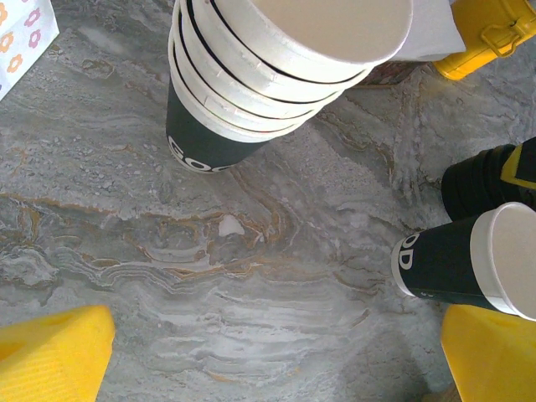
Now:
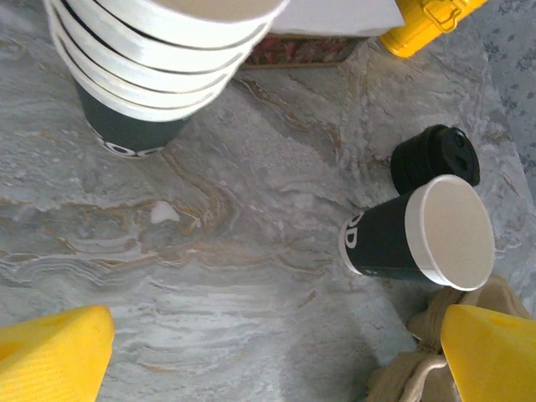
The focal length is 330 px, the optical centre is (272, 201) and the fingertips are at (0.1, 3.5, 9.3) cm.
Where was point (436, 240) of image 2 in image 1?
[504, 268]
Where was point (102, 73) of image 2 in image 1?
[220, 100]
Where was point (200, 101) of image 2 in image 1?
[291, 126]
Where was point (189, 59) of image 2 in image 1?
[306, 91]
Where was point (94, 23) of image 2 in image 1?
[229, 57]
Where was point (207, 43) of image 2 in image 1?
[328, 79]
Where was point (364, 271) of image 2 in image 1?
[418, 293]
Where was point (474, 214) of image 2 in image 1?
out of view
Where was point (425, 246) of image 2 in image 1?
[494, 274]
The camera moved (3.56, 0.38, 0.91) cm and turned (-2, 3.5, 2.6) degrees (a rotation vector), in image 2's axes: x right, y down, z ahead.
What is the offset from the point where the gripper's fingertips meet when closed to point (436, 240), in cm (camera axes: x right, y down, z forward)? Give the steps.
Same point in image 1: (504, 268)
Lens distortion: small
Corrected for the turn = (504, 268) rotated by (2, -3.5, -2.6) degrees = (476, 244)
Disparity in x = 476 - 436 = 40 px
Pixels from centre = 476 - 272 = 204 px
Depth = (focal length * move right - pixels from centre * move ahead) / disparity = (330 * 3.56 - 204 * 0.91) / 40 = (1174.8 - 185.64) / 40 = 989.16 / 40 = 24.7 cm
Right of the camera ≈ 12.5 cm
Down from the camera ≈ 2.9 cm
From the fingertips = (right, down, depth) - fingertips = (12.5, 2.9, 24.7) - (0.1, 3.5, 9.3) = (12.4, -0.6, 15.4) cm
If I closed now, would that point be between the fingertips? no
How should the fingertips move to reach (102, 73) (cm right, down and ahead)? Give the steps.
Same point in image 1: (220, 100)
Lens distortion: small
Corrected for the turn = (220, 100) rotated by (2, -3.5, -2.6) degrees = (193, 89)
Disparity in x = 193 - 102 = 91 px
Pixels from centre = 193 - 272 = -79 px
Depth = (focal length * move right - pixels from centre * move ahead) / disparity = (330 * 3.56 - (-79) * 0.91) / 91 = (1174.8 - (-71.89)) / 91 = 1246.69 / 91 = 13.7 cm
Right of the camera ≈ -7.2 cm
Down from the camera ≈ -5.4 cm
From the fingertips = (right, down, depth) - fingertips = (-7.2, -5.4, 13.7) - (0.1, 3.5, 9.3) = (-7.3, -8.9, 4.4) cm
If I closed now, would that point be between the fingertips? no
